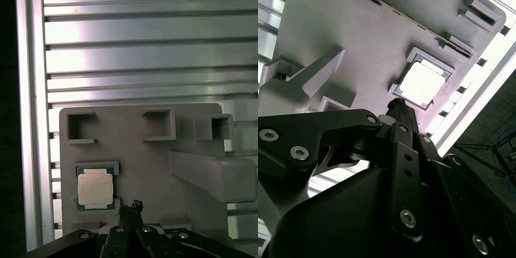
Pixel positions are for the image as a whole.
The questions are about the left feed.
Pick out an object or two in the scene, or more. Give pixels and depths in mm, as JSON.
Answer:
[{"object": "grey tray", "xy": [144, 156], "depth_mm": 281}, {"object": "cpu", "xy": [95, 188], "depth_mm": 258}]

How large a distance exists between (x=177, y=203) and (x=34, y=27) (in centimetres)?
30.4

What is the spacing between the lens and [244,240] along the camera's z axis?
29.7 centimetres

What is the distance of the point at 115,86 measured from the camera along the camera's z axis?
0.950 feet

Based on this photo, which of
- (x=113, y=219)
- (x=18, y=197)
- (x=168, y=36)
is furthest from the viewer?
(x=18, y=197)

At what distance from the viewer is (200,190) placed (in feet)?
0.941

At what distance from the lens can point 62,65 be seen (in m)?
0.284

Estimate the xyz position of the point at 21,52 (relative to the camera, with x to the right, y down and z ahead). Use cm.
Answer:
(-14.6, -10.4, 27.9)

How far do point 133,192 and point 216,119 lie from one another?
0.450ft

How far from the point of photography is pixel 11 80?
3.548 ft

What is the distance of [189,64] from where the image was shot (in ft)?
0.983

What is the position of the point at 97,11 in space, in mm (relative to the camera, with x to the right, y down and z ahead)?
(-43, -162, 291)

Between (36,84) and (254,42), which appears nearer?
(36,84)

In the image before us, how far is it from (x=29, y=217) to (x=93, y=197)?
0.094 meters

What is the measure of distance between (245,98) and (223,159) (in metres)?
0.193

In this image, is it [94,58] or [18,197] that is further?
[18,197]

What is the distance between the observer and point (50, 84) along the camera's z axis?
28.2 centimetres

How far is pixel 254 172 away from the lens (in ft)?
0.485
